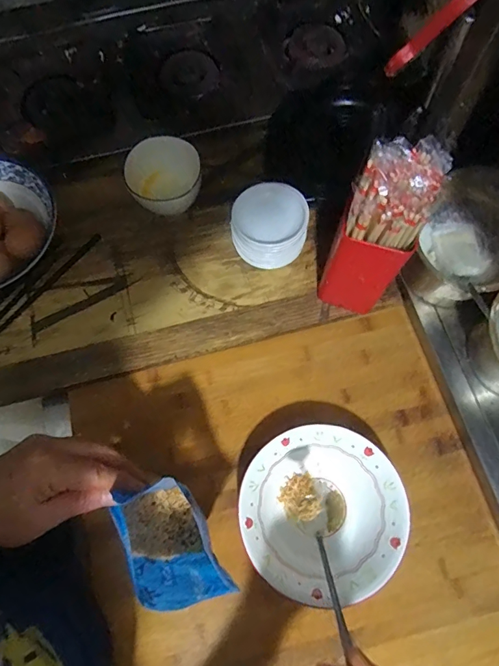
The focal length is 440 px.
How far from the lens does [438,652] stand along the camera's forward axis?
475 mm

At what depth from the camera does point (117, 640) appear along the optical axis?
1.532 feet

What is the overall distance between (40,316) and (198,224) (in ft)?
0.804

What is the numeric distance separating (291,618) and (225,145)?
61.6cm

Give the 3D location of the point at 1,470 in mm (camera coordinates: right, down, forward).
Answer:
(-199, 110, 350)

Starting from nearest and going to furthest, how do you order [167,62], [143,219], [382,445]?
[382,445] → [143,219] → [167,62]

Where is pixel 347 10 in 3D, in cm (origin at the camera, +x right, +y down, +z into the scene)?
(16.3, -53.8, 72.6)

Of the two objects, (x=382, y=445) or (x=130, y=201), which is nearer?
(x=382, y=445)

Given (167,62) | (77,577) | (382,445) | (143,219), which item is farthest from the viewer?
(167,62)

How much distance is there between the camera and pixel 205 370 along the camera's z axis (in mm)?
566

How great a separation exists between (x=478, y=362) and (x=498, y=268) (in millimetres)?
120

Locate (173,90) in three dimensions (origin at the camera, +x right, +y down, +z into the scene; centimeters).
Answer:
(-11.3, -36.1, 65.0)

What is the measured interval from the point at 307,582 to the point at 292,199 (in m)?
0.433

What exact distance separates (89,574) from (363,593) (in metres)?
0.293

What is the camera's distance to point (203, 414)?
555mm

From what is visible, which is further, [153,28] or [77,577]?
[153,28]

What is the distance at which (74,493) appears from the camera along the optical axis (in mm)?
361

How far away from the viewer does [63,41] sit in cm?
68.7

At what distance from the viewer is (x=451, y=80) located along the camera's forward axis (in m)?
0.394

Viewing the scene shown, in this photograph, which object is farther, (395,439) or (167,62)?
(167,62)

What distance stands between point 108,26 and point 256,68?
25.2 cm

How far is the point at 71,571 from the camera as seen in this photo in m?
0.470

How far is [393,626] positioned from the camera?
48.2 centimetres
